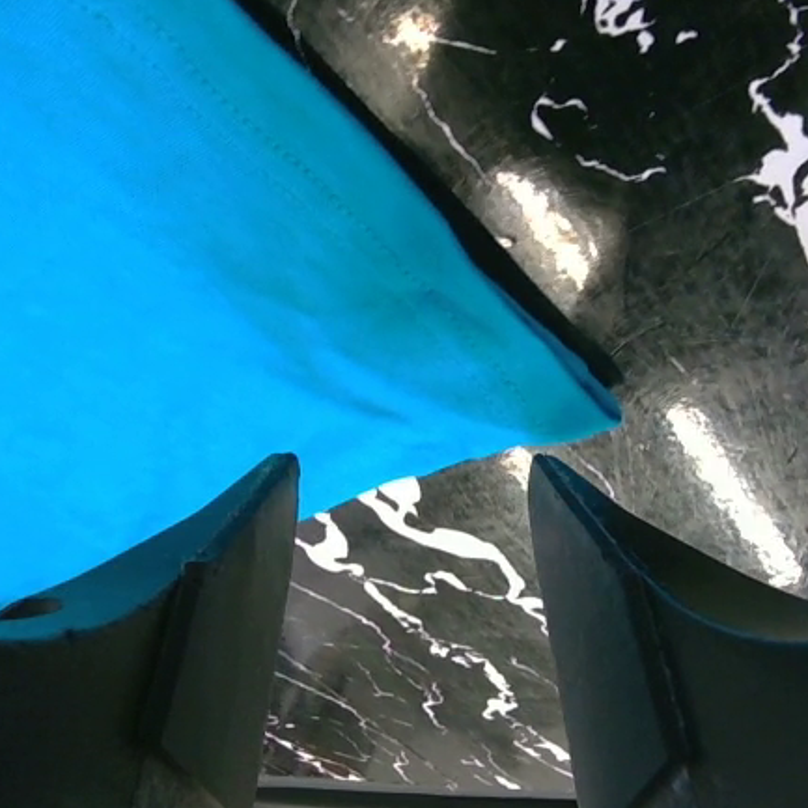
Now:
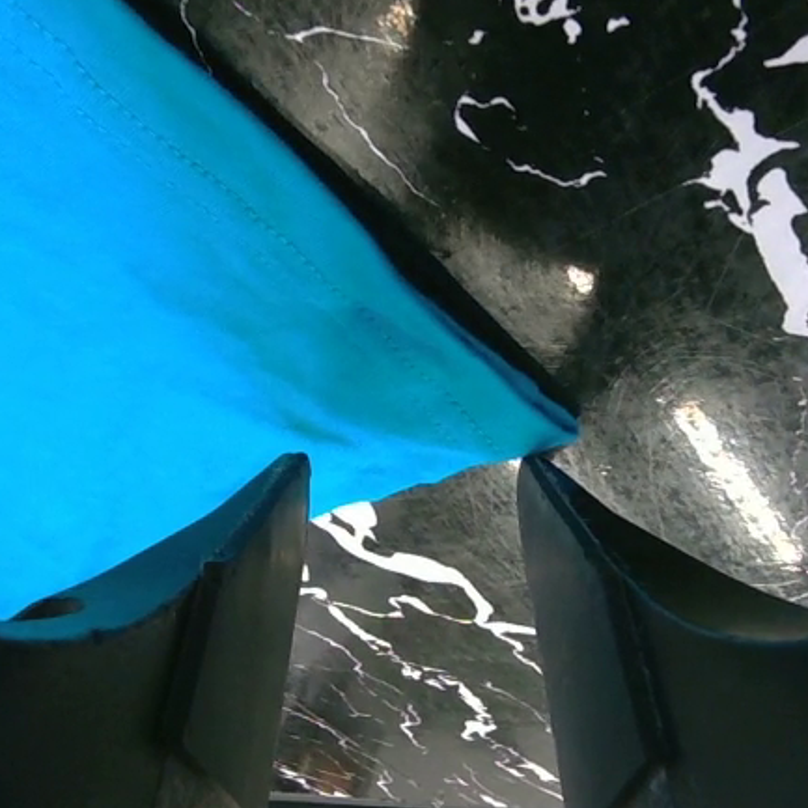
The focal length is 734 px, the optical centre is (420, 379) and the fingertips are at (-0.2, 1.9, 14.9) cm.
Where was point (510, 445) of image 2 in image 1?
[555, 424]
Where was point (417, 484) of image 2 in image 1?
[464, 460]
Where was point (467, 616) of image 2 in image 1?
[499, 592]
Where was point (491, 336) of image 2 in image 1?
[549, 318]
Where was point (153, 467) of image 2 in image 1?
[207, 443]
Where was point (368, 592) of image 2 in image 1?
[405, 568]
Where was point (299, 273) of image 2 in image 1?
[374, 257]
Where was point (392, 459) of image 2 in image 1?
[443, 436]
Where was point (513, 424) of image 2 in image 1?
[560, 404]
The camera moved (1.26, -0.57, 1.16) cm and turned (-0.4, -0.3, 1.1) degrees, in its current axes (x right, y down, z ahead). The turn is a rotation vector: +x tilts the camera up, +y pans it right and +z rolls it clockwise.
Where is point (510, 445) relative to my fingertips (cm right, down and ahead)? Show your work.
In image 1: (555, 424)
Lens distortion: small
Corrected for the turn = (555, 424) rotated by (0.4, 0.3, -1.1) degrees = (560, 416)
Parallax in x = 560 - 510 = 50 px
Pixels from centre = 560 - 420 = 140 px
Depth = (focal length * move right - pixels from centre * move ahead) / parallax = (734 * 1.26 - 140 * 1.16) / 50 = (924.84 - 162.4) / 50 = 762.44 / 50 = 15.2 cm
Right of the camera = (x - centre x) * depth / focal length = (510 - 420) * 15.2 / 734 = 1.9 cm
Down from the camera = (y - centre y) * depth / focal length = (445 - 379) * 15.2 / 734 = 1.4 cm
From the fingertips = (right, down, depth) - fingertips = (1.9, 1.4, 15.2) - (-0.2, 1.9, 14.9) = (2.1, -0.5, 0.3) cm
Between the fingers? maybe
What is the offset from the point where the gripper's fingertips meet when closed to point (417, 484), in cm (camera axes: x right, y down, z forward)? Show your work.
In image 1: (464, 460)
Lens distortion: small
Corrected for the turn = (464, 460) rotated by (0.4, 0.3, -1.1) degrees = (469, 454)
Parallax in x = 469 - 417 = 52 px
Pixels from centre = 469 - 420 = 49 px
Depth = (focal length * move right - pixels from centre * move ahead) / parallax = (734 * 1.26 - 49 * 1.16) / 52 = (924.84 - 56.84) / 52 = 868 / 52 = 16.7 cm
Right of the camera = (x - centre x) * depth / focal length = (417 - 420) * 16.7 / 734 = -0.1 cm
Down from the camera = (y - centre y) * depth / focal length = (484 - 379) * 16.7 / 734 = 2.4 cm
From the fingertips = (right, down, depth) - fingertips = (-0.1, 2.4, 16.7) - (-0.2, 1.9, 14.9) = (0.1, 0.5, 1.8) cm
Between the fingers? maybe
